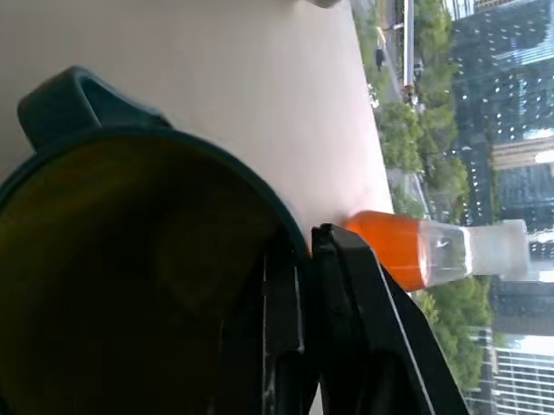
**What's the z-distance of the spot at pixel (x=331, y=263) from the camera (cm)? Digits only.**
7.2

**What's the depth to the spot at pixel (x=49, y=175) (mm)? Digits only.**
78

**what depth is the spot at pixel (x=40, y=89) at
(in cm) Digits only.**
8.3

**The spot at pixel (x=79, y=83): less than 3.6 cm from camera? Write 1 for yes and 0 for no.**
0

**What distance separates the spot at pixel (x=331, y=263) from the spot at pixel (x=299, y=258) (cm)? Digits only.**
0.7

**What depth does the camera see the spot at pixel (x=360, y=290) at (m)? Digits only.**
0.064

